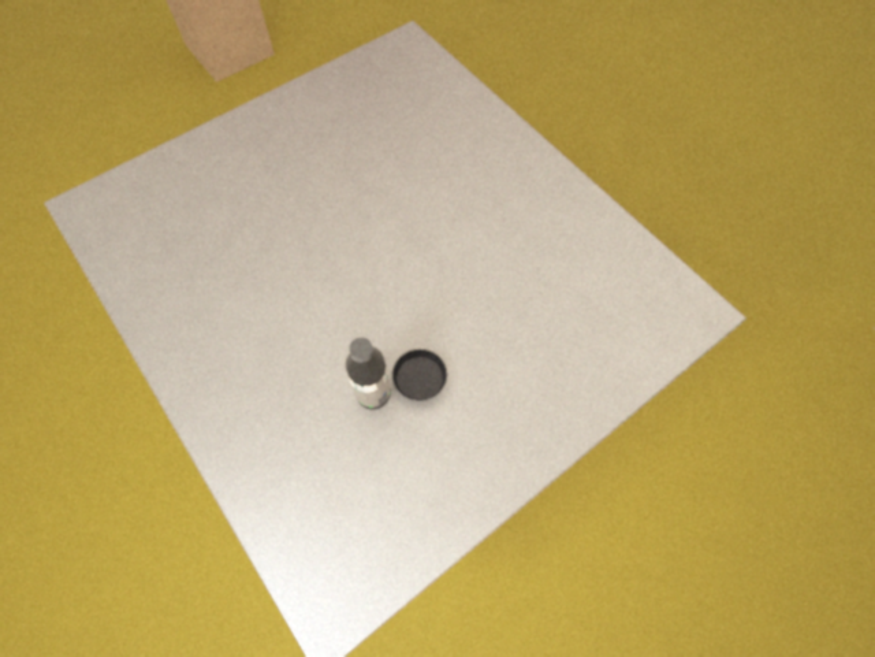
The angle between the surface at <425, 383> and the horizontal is 0 deg.
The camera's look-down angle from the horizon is 64 deg.
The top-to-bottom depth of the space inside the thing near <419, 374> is 18 millimetres.
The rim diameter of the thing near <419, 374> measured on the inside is 84 millimetres.
